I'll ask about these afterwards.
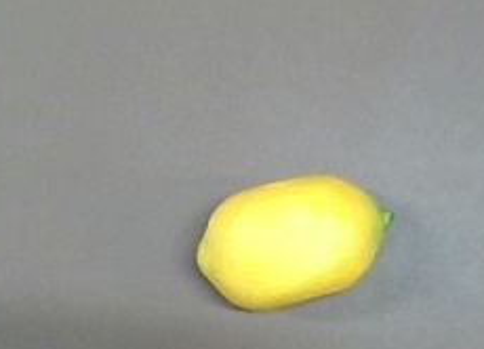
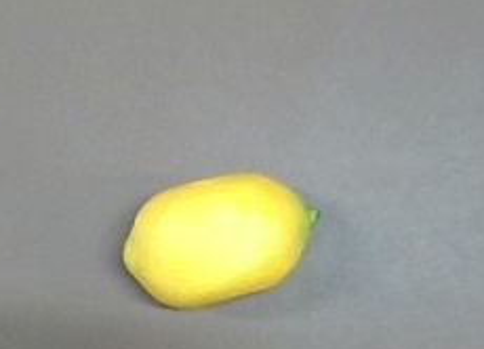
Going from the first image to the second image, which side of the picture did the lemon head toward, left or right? left
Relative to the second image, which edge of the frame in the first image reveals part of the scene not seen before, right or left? left
